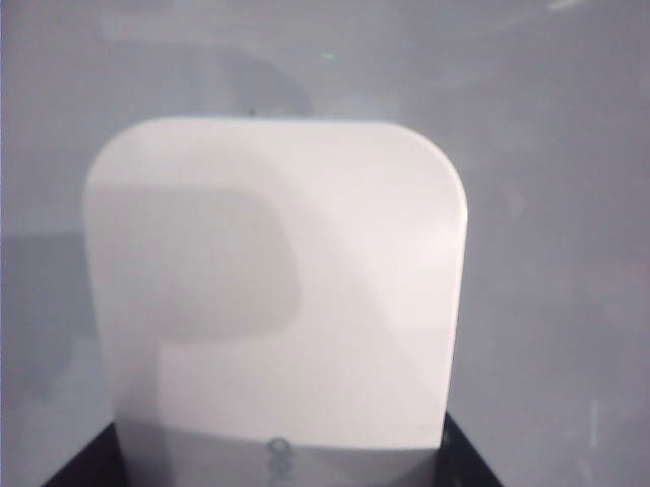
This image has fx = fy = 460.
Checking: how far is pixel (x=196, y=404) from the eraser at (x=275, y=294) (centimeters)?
2.4cm
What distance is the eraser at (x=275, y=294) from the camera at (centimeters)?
7.9cm
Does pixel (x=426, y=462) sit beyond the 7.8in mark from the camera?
No
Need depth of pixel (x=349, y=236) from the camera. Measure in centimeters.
7.8cm
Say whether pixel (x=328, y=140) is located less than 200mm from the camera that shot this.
Yes
